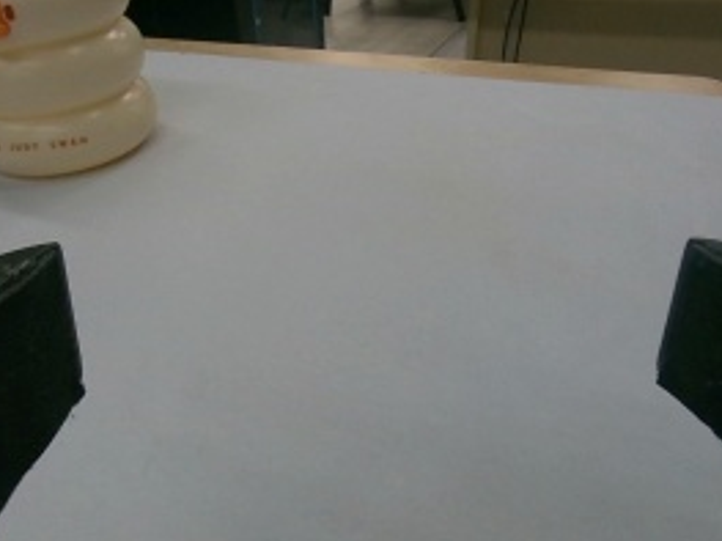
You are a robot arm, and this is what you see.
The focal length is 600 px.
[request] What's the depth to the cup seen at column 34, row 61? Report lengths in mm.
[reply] about 267mm
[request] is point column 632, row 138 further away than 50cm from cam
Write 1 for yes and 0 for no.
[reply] 0
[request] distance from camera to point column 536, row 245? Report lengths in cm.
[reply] about 24.0cm
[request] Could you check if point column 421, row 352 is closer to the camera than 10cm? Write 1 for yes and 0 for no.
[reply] 0
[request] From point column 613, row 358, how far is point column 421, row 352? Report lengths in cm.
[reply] about 5.9cm
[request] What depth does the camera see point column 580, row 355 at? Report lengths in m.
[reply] about 0.191m
